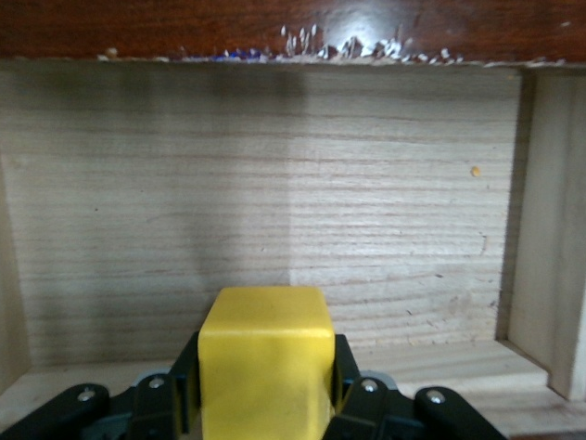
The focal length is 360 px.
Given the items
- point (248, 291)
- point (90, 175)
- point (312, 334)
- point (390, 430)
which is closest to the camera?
point (390, 430)

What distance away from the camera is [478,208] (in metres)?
0.220

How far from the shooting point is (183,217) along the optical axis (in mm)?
205

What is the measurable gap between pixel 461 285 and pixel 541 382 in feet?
0.219

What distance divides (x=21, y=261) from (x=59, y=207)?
0.038 metres

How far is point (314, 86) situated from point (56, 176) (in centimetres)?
15.0

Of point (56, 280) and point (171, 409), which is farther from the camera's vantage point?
point (56, 280)

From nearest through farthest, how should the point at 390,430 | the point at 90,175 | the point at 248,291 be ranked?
the point at 390,430
the point at 248,291
the point at 90,175

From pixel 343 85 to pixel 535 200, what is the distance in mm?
134

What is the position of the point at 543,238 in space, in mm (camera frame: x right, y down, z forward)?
(147, 11, 207)

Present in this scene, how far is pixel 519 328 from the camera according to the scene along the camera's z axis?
22.5 cm

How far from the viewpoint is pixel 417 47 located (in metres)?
0.117

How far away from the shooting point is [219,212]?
0.206m

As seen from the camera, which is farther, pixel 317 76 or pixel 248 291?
pixel 317 76

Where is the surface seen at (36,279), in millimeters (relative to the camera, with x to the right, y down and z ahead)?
(-146, 34, 203)

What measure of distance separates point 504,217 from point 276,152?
14.8 centimetres

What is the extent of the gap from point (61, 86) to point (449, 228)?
23.3cm

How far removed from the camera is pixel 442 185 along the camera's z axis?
21.6 centimetres

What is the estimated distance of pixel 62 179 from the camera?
0.642 ft

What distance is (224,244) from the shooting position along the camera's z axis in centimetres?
21.0

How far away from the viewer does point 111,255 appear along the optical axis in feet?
0.672

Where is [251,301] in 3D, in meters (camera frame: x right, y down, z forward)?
(-0.019, 0.037, 0.163)

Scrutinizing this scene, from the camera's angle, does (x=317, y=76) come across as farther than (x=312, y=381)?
Yes
